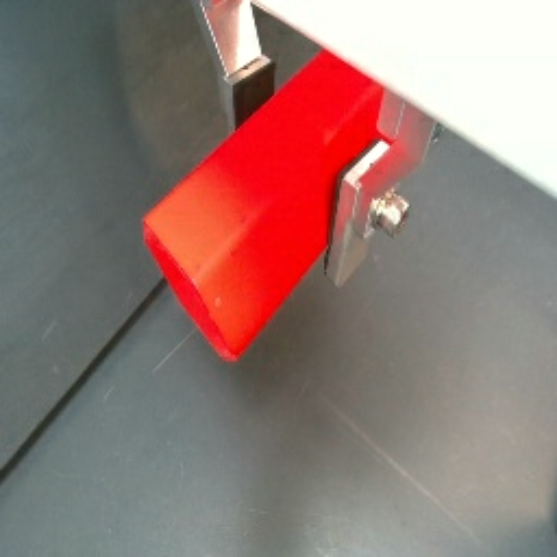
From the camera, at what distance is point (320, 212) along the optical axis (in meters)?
0.130

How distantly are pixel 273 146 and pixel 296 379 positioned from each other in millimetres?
93

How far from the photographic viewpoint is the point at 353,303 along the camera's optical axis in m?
0.196

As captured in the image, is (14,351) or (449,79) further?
(14,351)

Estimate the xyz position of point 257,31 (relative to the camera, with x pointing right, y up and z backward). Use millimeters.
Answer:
(-9, 123, -223)

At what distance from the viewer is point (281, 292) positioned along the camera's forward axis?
129 mm

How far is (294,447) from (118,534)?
8.3cm

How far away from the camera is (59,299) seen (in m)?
0.163

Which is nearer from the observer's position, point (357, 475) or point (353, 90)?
point (353, 90)

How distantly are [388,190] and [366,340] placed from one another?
0.086 metres

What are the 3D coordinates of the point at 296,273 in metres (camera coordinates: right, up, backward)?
(0.010, 0.002, -0.132)

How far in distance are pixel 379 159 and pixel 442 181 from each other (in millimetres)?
150

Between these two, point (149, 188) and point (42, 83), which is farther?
point (149, 188)

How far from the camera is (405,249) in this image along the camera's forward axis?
0.212m

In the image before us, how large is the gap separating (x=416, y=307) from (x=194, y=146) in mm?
147

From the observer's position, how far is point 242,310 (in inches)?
4.64

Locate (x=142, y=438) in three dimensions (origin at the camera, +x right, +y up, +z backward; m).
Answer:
(-0.063, -0.058, -0.165)

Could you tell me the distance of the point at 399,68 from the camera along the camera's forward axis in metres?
0.071

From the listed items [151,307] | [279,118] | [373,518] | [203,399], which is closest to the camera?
[279,118]

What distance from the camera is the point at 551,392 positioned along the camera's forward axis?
0.175 m

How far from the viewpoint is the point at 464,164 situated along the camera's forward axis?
0.798 ft

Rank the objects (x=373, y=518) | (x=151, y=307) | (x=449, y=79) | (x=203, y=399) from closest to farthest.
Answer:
(x=449, y=79) → (x=373, y=518) → (x=203, y=399) → (x=151, y=307)

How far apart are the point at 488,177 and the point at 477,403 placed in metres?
0.130
